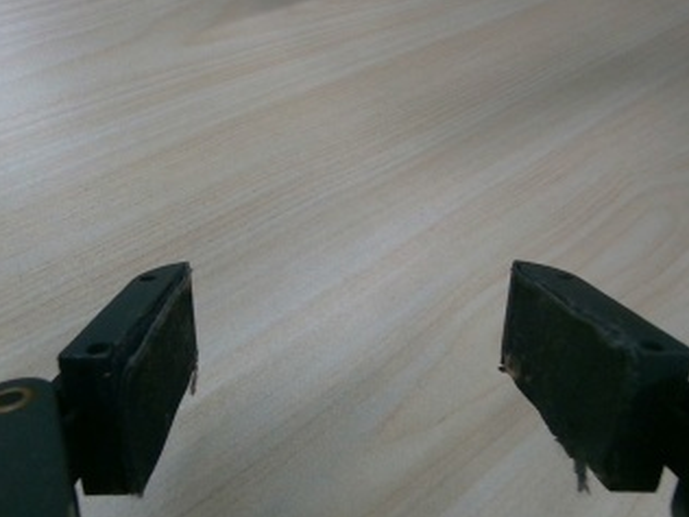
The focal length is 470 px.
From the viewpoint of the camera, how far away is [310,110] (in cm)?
19.3

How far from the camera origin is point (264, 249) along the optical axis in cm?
15.1

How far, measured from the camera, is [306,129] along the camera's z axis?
186 millimetres

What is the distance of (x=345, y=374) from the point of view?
0.133m

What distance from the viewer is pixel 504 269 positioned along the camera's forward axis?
0.165 metres

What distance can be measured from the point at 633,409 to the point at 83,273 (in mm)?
136

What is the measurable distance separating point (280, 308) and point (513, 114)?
0.143m

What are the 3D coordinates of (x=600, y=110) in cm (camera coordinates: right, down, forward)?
(11.9, -6.9, 22.8)

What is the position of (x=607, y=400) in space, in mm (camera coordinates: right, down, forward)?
(39, 21, 72)

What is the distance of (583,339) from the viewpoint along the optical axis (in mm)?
77

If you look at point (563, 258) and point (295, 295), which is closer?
point (295, 295)

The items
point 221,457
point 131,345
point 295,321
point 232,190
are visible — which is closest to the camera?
point 131,345

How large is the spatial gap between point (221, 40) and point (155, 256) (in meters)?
0.118

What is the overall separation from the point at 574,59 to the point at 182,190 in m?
0.211

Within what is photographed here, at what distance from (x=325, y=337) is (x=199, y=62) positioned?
135 millimetres

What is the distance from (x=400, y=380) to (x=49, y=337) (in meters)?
0.097

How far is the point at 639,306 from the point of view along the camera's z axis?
0.166 m

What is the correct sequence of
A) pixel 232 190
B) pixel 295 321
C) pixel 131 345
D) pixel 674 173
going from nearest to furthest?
pixel 131 345 < pixel 295 321 < pixel 232 190 < pixel 674 173

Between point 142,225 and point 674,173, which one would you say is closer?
point 142,225

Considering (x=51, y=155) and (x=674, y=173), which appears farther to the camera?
(x=674, y=173)

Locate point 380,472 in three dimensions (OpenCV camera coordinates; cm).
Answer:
(0.9, 5.4, 12.1)

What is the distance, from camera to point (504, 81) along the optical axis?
0.228m

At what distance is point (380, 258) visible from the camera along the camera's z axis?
0.158m
